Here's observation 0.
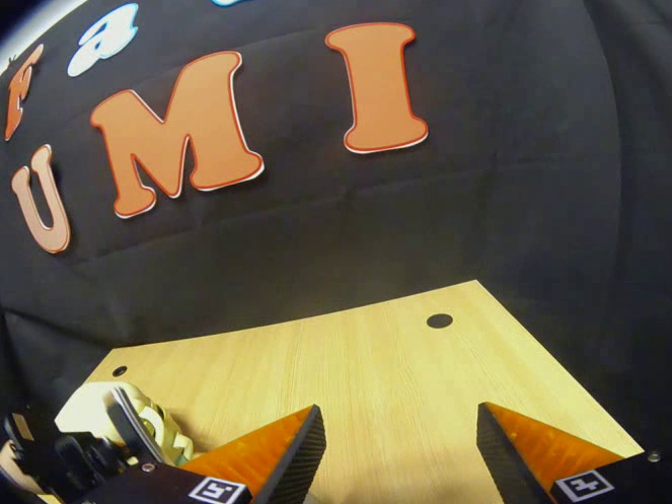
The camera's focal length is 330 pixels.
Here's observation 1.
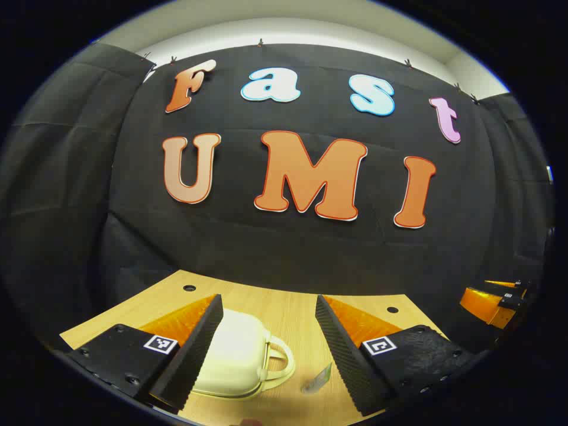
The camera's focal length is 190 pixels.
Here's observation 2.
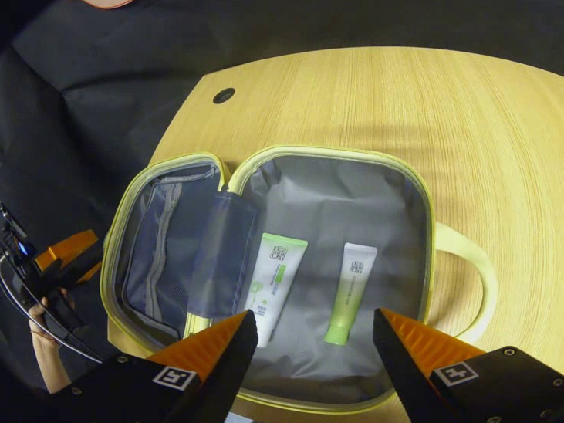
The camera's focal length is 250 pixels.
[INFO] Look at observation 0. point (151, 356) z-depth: 75 cm
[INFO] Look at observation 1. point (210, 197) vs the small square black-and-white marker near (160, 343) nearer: the small square black-and-white marker near (160, 343)
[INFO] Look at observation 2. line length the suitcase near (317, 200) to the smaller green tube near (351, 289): 13 cm
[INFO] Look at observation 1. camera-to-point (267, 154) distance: 65 cm
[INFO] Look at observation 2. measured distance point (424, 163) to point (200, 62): 58 cm
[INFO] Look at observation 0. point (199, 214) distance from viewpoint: 64 cm
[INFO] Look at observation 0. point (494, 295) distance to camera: 77 cm
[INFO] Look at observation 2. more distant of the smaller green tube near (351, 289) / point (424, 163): point (424, 163)
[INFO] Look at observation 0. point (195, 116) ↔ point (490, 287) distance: 82 cm
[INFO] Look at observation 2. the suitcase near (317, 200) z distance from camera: 32 cm
